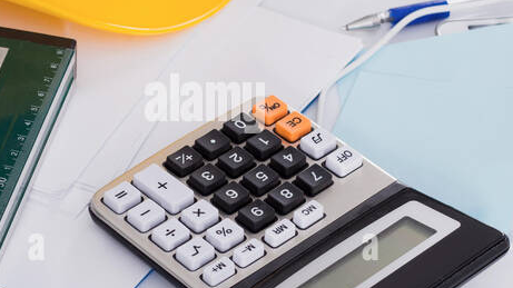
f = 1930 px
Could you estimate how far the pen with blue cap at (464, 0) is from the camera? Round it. 95 cm.
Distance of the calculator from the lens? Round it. 81 cm.
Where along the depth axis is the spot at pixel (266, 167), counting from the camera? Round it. 84 cm.
